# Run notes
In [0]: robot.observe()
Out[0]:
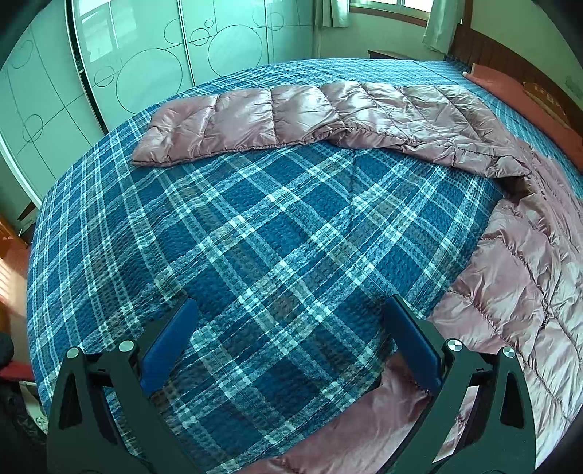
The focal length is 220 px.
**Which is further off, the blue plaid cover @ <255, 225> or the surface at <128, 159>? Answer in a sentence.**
Of the blue plaid cover @ <255, 225> and the surface at <128, 159>, the more remote from the camera is the surface at <128, 159>.

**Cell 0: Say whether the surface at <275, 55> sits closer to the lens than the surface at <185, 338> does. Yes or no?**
No.

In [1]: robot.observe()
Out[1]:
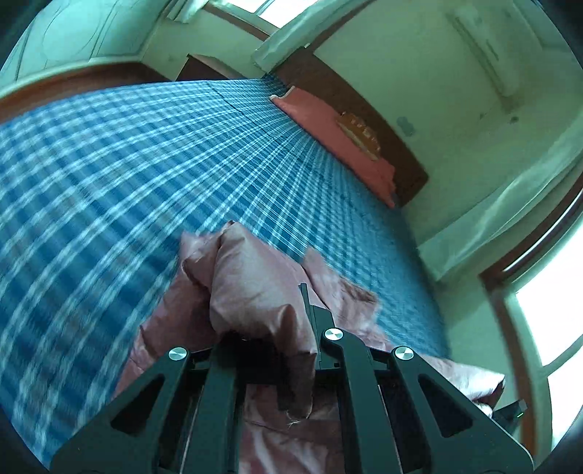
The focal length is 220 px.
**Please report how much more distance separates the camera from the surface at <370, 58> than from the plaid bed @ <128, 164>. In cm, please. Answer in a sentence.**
From the viewpoint, the surface at <370, 58> is farther than the plaid bed @ <128, 164> by approximately 93.9 centimeters.

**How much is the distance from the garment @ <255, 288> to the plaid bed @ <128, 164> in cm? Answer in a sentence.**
From the garment @ <255, 288> to the plaid bed @ <128, 164> it is 30.5 centimeters.

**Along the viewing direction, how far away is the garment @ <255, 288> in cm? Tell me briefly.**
From the lens, the garment @ <255, 288> is about 8.1 centimeters away.

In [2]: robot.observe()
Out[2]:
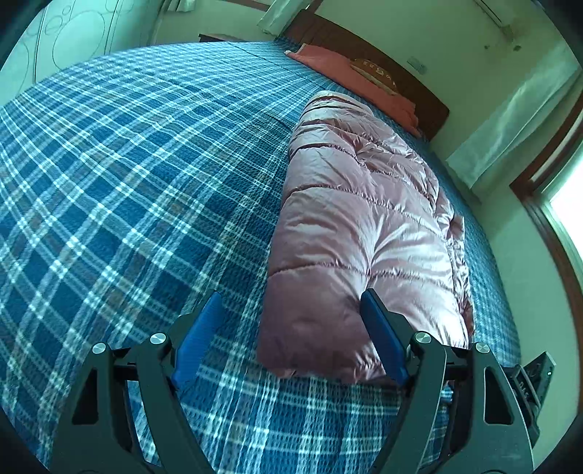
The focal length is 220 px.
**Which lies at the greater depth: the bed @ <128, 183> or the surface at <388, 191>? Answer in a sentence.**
Seen from the camera, of the bed @ <128, 183> and the surface at <388, 191> the further one is the surface at <388, 191>.

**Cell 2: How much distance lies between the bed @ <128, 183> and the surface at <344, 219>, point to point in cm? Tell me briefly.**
Straight-line distance, the bed @ <128, 183> to the surface at <344, 219>: 17.7 centimeters.

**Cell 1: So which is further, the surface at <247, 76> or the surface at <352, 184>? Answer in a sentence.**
Between the surface at <247, 76> and the surface at <352, 184>, the one lying at greater depth is the surface at <247, 76>.

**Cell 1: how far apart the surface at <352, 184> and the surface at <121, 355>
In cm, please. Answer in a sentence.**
The Euclidean distance from the surface at <352, 184> to the surface at <121, 355> measures 106.0 centimeters.

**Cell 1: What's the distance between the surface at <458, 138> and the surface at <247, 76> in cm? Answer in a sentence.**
The real-world distance between the surface at <458, 138> and the surface at <247, 76> is approximately 177.4 centimeters.

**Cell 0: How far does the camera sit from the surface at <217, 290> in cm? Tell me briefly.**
The surface at <217, 290> is at a depth of 10.7 centimeters.

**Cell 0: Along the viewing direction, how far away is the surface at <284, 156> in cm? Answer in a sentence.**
The distance between the lens and the surface at <284, 156> is 16.1 centimeters.

